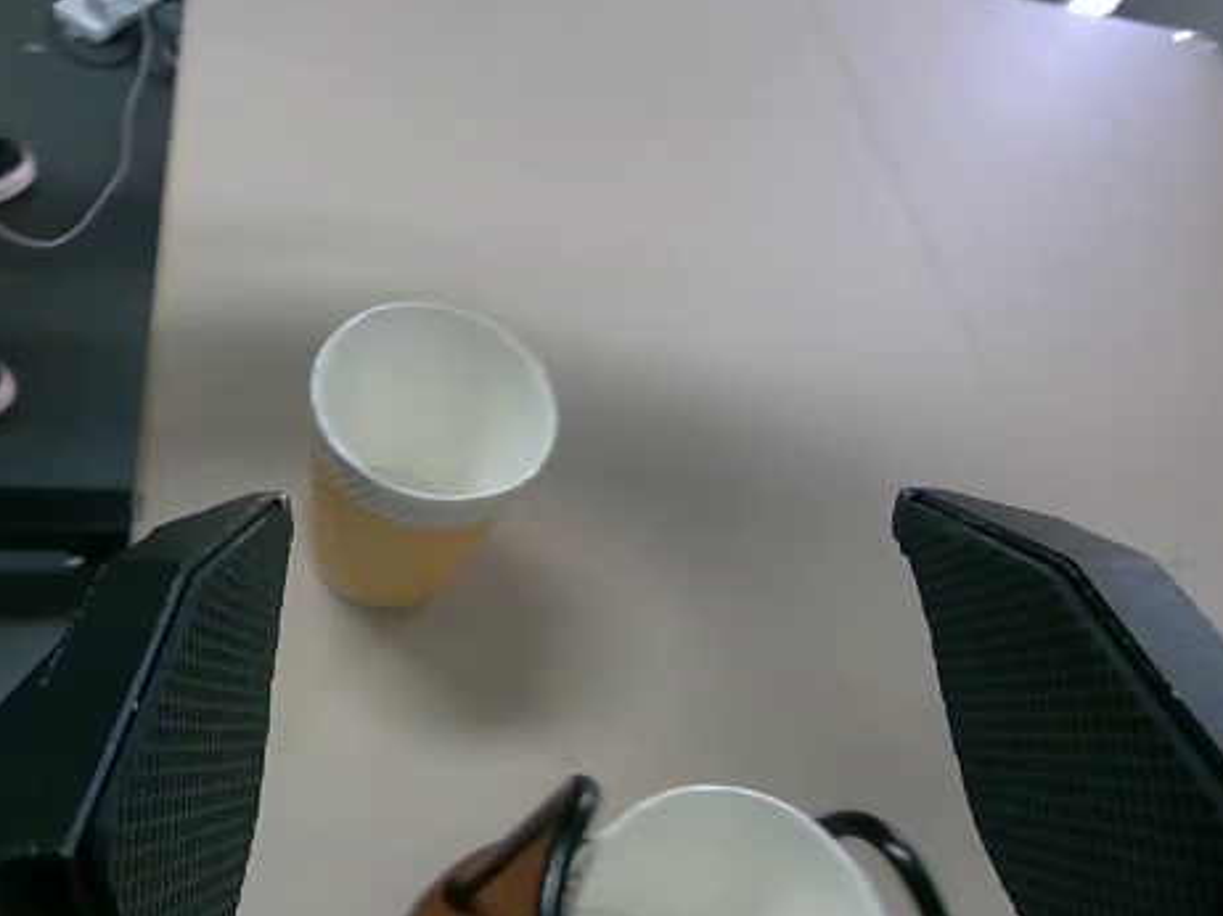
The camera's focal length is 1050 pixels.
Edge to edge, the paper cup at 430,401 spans 0.068 m.
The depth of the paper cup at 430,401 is 0.346 m.
